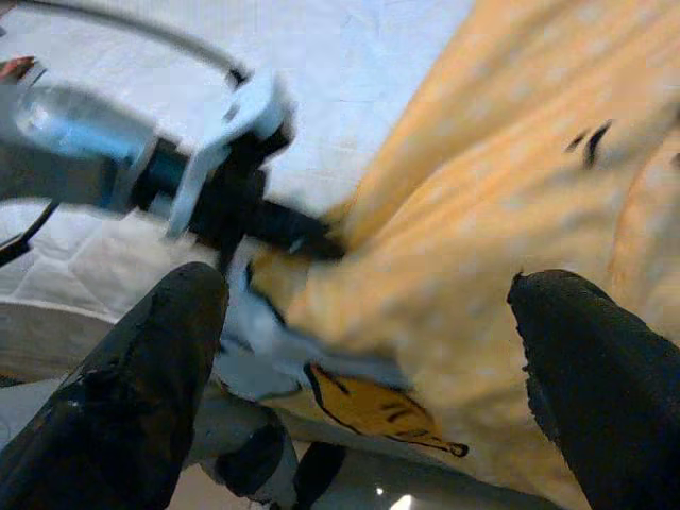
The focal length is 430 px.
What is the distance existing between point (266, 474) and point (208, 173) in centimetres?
38.4

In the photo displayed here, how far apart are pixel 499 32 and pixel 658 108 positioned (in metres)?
0.120

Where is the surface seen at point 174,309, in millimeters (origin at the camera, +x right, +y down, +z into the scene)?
(-31, 11, 82)

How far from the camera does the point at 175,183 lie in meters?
0.247

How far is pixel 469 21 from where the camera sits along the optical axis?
0.322 m

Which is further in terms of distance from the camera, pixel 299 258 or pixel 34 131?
pixel 299 258

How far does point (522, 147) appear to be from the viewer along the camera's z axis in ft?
0.866

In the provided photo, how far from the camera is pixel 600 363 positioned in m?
0.071

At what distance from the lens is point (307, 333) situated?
311 millimetres

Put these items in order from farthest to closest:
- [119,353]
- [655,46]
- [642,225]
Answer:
[655,46], [642,225], [119,353]

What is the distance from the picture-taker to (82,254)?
0.418 meters

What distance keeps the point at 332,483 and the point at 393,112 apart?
65.8cm

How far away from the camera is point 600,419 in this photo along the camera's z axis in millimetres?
71

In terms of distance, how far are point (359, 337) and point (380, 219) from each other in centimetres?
8.1

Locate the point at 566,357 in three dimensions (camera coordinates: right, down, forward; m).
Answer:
(0.043, 0.020, 0.080)

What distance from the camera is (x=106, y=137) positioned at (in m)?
0.230

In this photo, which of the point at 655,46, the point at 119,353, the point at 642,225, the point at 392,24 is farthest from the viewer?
the point at 392,24

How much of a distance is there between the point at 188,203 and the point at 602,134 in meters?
0.237

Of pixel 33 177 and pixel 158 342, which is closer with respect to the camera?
pixel 158 342

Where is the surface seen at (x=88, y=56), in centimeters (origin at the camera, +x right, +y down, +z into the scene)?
(-34.0, -26.6, 58.3)

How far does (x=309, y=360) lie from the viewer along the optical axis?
33.2cm

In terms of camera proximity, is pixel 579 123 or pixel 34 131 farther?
pixel 579 123

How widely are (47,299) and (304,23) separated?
1.351ft
